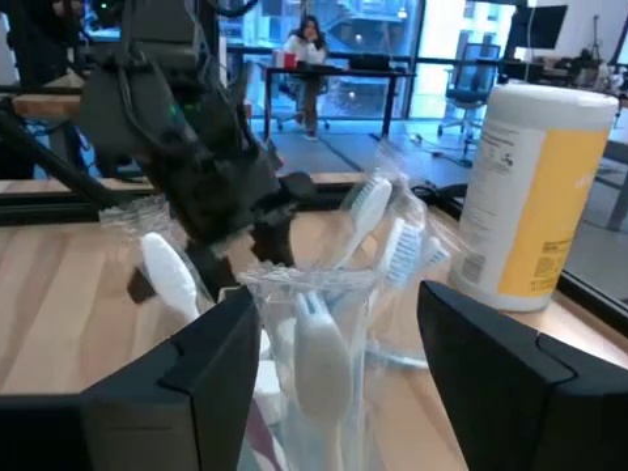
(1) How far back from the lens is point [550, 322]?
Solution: 427mm.
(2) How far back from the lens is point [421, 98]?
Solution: 4764mm.
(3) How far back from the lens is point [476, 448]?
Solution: 80mm.
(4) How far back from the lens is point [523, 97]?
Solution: 367mm.
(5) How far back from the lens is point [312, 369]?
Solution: 144mm.
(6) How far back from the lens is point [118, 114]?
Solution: 267mm.
